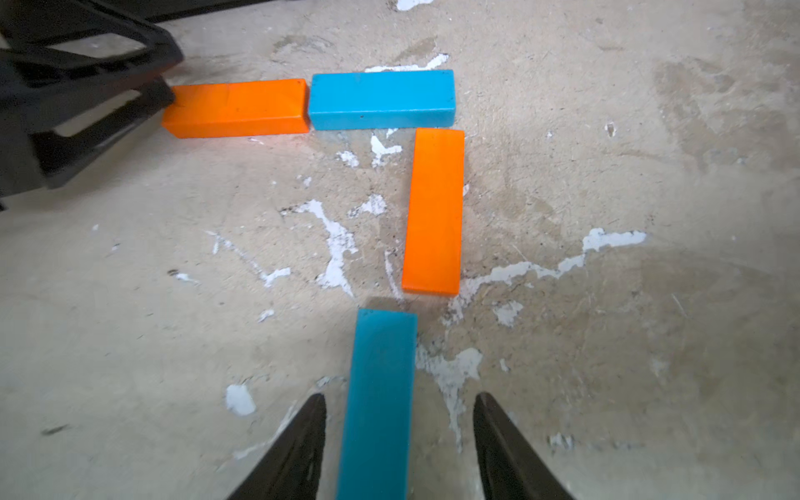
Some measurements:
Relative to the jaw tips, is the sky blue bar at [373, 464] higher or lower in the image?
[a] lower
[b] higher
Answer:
[a]
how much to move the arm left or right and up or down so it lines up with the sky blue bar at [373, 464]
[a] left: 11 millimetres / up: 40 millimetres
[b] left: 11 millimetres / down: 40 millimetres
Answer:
[b]
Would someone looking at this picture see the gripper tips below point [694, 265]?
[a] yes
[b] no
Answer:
[a]
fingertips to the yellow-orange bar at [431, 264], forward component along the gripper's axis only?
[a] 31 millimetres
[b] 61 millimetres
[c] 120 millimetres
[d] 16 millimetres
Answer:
[b]
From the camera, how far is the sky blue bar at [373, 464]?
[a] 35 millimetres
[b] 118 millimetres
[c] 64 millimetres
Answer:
[b]
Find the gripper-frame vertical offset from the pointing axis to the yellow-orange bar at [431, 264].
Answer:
up: 18 millimetres
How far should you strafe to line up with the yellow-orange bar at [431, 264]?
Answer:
right: 16 millimetres
